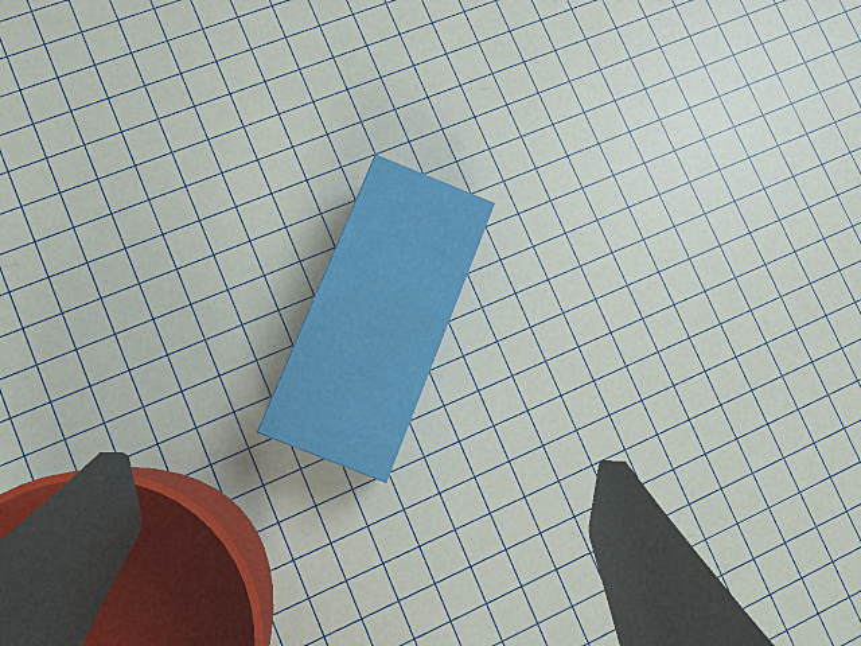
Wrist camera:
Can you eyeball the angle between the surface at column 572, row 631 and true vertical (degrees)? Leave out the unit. 90
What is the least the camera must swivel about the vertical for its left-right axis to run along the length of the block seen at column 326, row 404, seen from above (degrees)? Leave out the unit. 69
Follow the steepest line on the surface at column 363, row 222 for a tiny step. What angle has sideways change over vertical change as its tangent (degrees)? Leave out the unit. 90
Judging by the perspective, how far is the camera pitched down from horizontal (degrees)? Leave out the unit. 81
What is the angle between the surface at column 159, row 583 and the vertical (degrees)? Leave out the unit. 90
